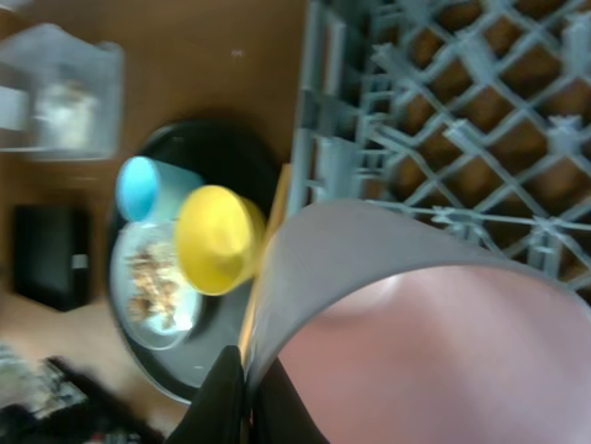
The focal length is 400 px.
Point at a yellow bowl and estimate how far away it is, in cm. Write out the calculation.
Position in the image: (219, 227)
Endpoints: (210, 293), (225, 188)
Size in pixels = sqrt((225 - 210)^2 + (293 - 188)^2) = 106 px
Real size: about 11.8 cm
Distance from the camera = focal length * real size / size in pixels = 400 * 11.8 / 106 = 44.5 cm
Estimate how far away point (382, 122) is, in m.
0.351
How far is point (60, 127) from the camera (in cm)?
68.7
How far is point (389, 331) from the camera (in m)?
0.152
